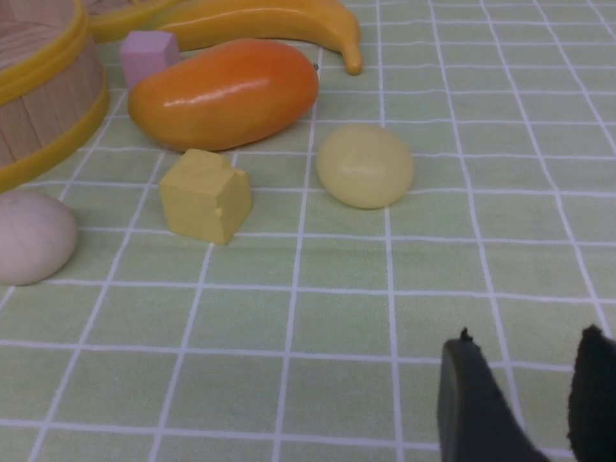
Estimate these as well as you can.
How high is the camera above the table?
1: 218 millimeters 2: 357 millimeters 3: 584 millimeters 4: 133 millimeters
1
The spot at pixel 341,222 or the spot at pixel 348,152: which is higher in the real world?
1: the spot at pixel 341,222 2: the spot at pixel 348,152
2
